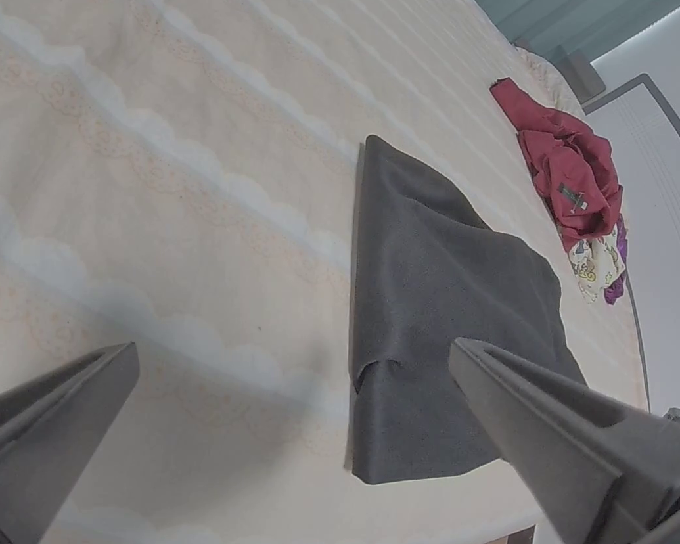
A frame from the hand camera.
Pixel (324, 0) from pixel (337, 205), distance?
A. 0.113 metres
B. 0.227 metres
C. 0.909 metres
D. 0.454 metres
B
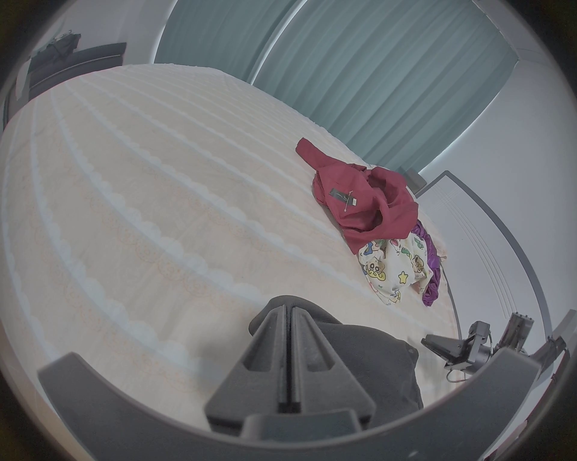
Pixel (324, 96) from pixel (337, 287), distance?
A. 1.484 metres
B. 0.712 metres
A
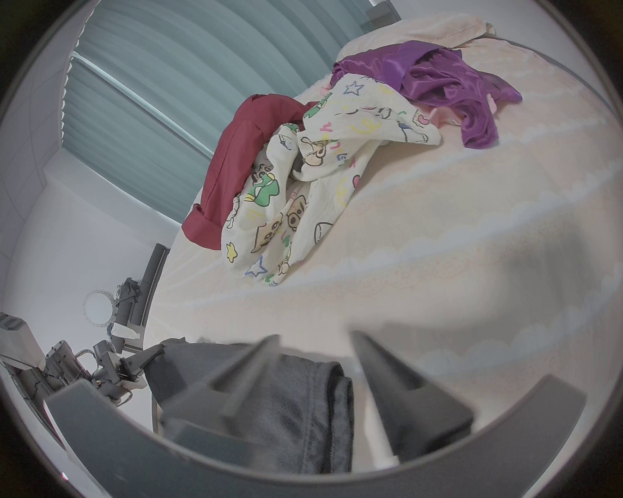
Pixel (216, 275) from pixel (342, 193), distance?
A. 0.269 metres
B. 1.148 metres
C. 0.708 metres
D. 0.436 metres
A
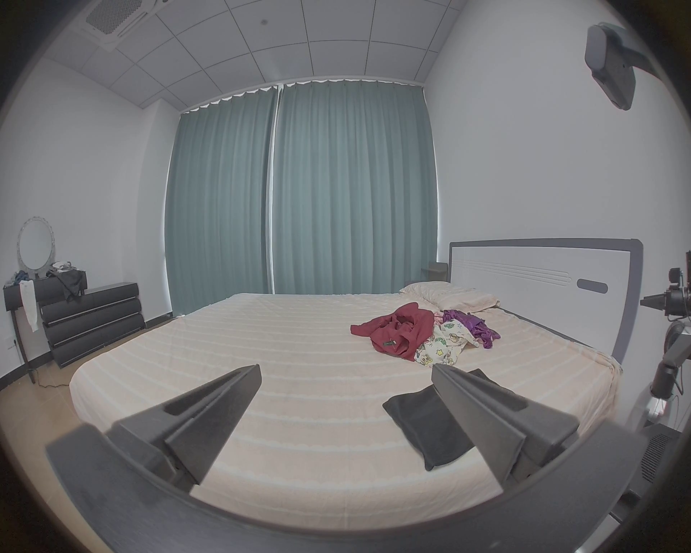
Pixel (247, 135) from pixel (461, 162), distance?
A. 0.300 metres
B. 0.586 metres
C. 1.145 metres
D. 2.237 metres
D
